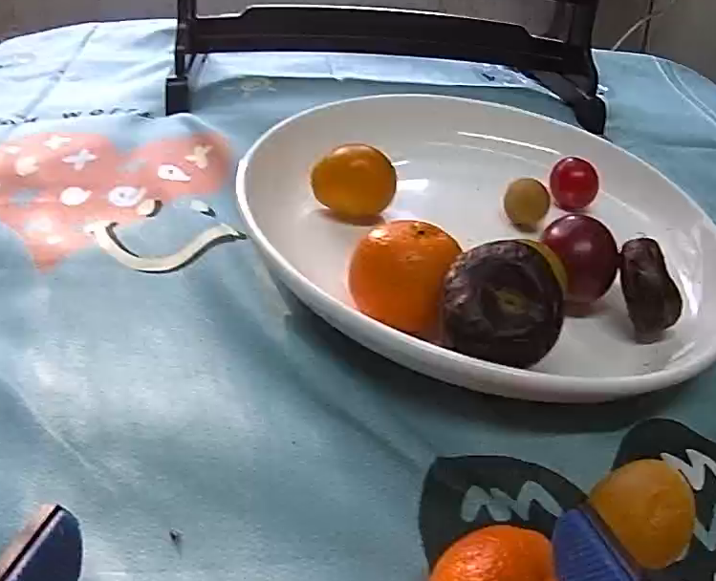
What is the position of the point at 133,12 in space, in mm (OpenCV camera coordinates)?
(-412, -536, 968)

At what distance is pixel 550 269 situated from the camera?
19.9cm

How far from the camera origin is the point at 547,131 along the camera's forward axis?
36.9 centimetres

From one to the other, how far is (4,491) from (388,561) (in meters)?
0.129

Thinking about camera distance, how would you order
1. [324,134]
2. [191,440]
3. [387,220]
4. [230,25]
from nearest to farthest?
[191,440] → [387,220] → [324,134] → [230,25]

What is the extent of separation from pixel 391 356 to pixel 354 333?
0.016 meters

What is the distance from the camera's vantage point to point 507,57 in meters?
0.491

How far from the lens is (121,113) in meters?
0.386

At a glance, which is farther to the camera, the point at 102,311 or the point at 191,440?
the point at 102,311

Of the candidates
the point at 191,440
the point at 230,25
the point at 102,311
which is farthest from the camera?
the point at 230,25

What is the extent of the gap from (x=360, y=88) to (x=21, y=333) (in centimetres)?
33.3

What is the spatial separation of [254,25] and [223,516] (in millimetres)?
404

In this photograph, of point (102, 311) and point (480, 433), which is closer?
point (480, 433)

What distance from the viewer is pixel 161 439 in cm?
18.7

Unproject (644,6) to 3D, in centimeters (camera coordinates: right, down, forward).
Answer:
(60.7, -60.5, 102.8)

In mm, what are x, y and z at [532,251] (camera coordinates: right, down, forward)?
(62, -14, 201)

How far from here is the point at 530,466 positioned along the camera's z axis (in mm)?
197

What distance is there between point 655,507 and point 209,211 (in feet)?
0.794

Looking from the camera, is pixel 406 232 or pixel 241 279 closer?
pixel 406 232

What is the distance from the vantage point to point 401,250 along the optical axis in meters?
0.217

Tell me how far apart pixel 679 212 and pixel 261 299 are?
245mm

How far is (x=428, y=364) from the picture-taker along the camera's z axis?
7.46 inches

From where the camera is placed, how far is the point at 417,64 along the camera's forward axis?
1.759ft
